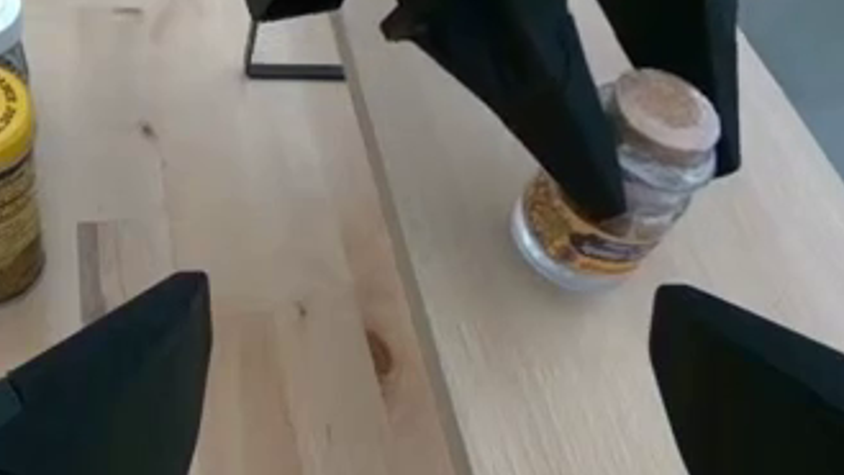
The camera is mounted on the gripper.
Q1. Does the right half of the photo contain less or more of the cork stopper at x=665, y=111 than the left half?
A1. more

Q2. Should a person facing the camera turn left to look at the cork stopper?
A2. yes

